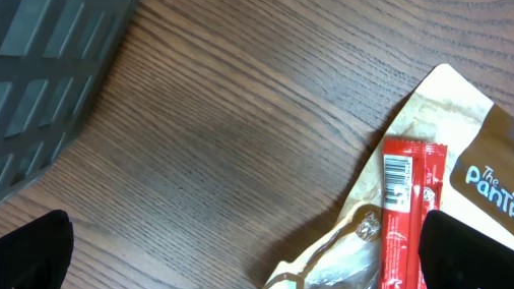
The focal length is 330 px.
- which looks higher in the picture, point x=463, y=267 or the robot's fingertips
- The robot's fingertips are higher in the picture.
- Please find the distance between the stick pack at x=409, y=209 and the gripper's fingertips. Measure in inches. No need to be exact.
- 6 inches away.
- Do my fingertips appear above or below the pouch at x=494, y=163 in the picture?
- The fingertips appear below the pouch at x=494, y=163 in the picture.
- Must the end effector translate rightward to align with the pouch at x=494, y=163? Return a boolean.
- True
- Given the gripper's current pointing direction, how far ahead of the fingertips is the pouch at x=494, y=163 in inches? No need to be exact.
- 4 inches from the fingertips.
